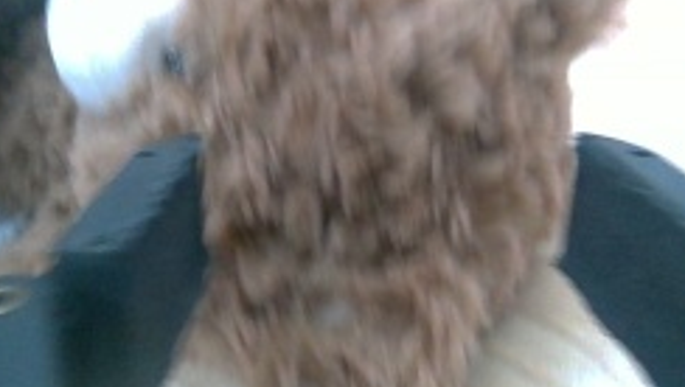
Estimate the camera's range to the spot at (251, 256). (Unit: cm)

9.4 centimetres

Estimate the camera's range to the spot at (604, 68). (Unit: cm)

22.4 centimetres

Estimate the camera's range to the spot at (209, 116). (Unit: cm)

9.3 centimetres

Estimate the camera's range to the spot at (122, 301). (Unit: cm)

7.1 centimetres

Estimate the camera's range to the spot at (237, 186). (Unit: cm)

9.2 centimetres

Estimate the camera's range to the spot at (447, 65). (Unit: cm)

8.7 centimetres

